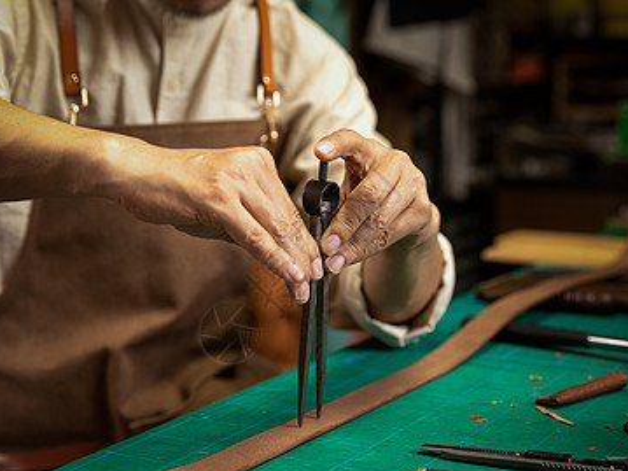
The light brown leather piece at (404,379) and the spot at pixel (114,356): distance (feet)? Answer in a sentence.
My estimate is 0.9 feet.
Distance of the light brown leather piece at (404,379) from the lens (feet)? Tell me briefly.
Somewhere near 3.7 feet.
Assess if the hand tool on mat at (319,295) is at a larger distance from the camera than the spot at pixel (62,288).
No.
Tell me the distance from the viewpoint to the spot at pixel (62,74). Answer in feet. Answer in a sentence.
The depth is 4.0 feet.
Guess how far the spot at pixel (114,356) is from the lens. Answer in feet. Answer in a sentence.
The depth is 4.1 feet.
Give me the range from the camera to the spot at pixel (21,90). Answer in feet. Tell me briefly.
4.0 feet, roughly.
